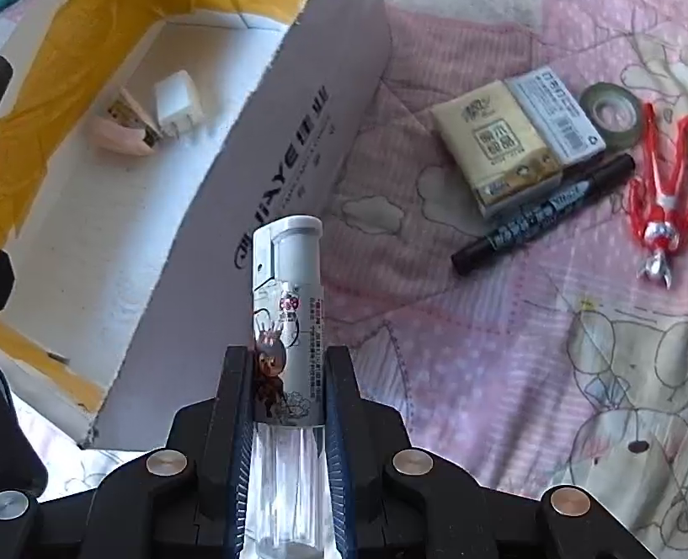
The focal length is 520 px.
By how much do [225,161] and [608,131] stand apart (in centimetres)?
24.2

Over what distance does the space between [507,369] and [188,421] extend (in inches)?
8.45

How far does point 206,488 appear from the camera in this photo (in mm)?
76

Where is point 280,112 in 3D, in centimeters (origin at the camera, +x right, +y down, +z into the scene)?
(-2.9, -7.7, 22.9)

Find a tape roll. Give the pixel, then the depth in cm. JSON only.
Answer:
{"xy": [611, 109], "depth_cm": 30.3}

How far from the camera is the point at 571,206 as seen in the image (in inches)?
11.19

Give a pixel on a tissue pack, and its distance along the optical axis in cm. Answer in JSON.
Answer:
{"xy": [506, 150], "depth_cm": 28.5}

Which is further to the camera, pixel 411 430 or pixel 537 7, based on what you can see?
pixel 537 7

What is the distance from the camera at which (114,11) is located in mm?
355

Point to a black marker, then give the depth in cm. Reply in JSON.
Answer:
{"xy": [545, 213], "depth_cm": 28.3}

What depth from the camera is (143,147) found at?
35.5cm

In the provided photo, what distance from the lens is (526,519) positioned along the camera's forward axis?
7.4 centimetres

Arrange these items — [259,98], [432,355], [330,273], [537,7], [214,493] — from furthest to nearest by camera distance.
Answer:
[537,7] → [330,273] → [432,355] → [259,98] → [214,493]

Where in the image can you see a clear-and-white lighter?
[288,309]

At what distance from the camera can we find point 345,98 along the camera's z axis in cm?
29.1

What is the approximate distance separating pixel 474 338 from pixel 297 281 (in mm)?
188

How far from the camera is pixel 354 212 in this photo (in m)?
0.318

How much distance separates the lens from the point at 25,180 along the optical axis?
1.109 feet

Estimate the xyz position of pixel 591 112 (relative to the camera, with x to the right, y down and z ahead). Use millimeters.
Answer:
(166, -104, 302)

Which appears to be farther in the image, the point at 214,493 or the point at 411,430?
the point at 411,430

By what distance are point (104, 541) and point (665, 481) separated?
28.2 cm
